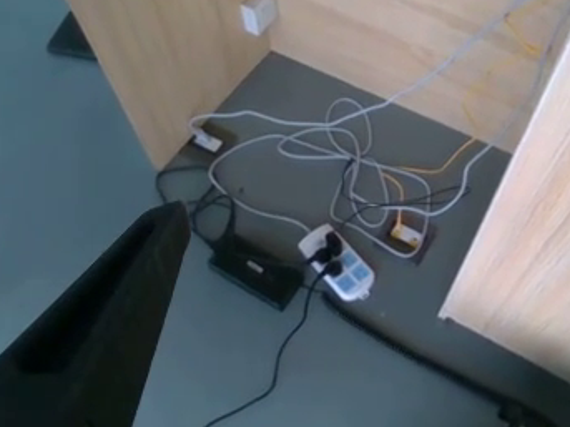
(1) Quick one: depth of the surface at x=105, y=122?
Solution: About 52.2 in.
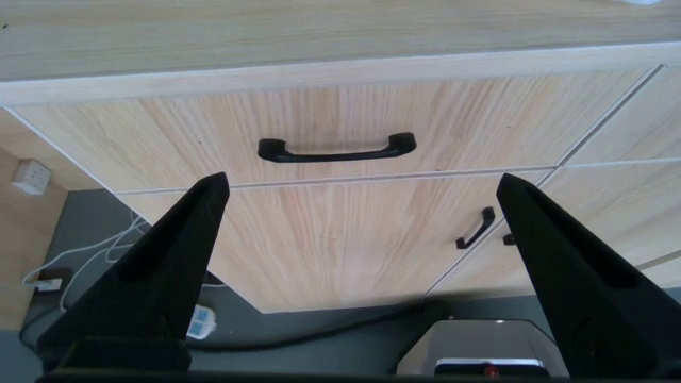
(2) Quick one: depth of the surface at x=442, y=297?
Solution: About 37.0 in.
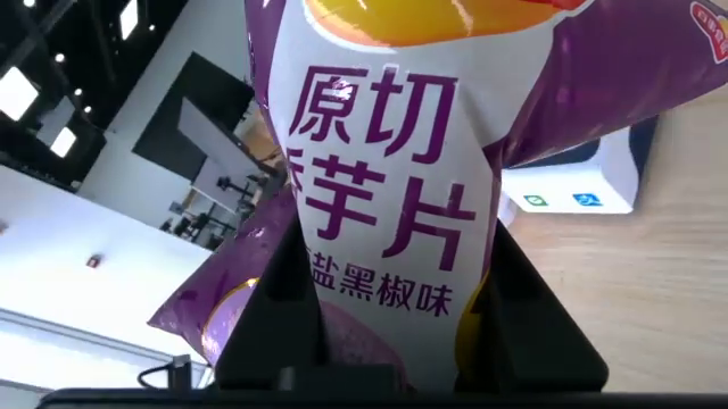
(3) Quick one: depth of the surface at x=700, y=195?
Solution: About 9.2 in.
